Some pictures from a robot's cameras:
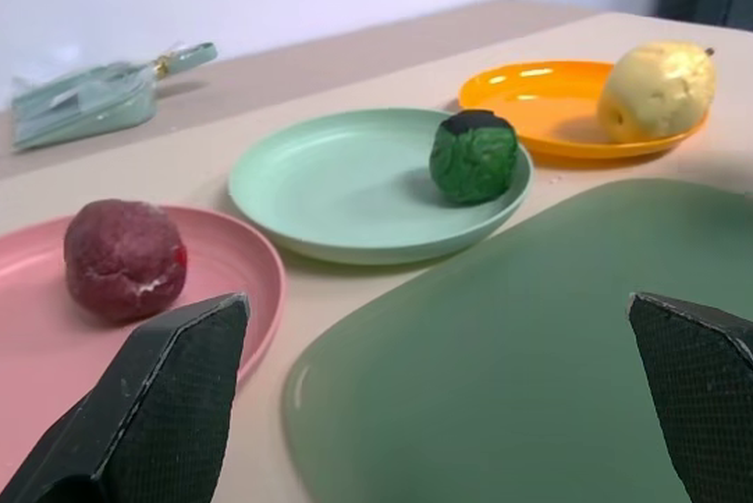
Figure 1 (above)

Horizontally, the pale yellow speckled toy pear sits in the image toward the right.
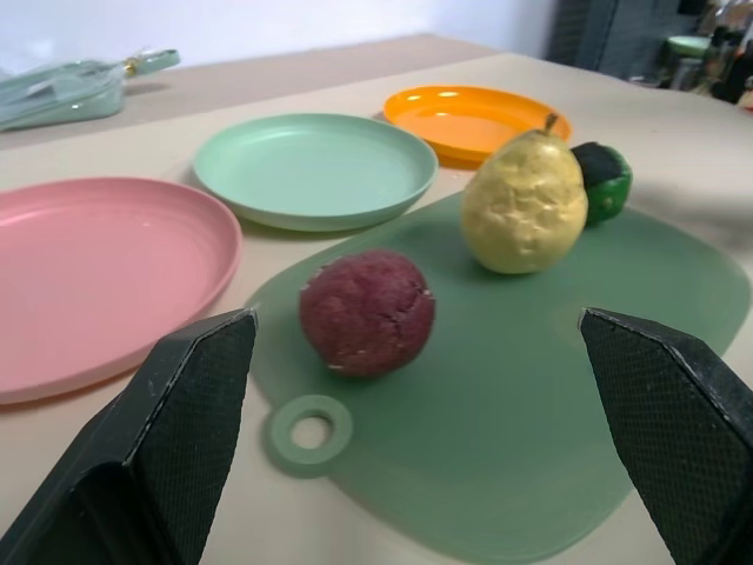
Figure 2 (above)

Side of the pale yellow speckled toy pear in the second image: right.
